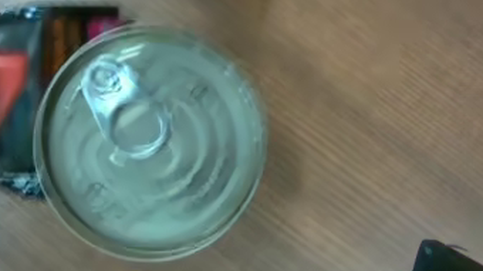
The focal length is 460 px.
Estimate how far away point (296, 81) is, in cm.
17.9
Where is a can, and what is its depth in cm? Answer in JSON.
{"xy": [152, 124], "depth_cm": 15.1}
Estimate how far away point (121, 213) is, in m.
0.153
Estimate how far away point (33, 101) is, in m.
0.175
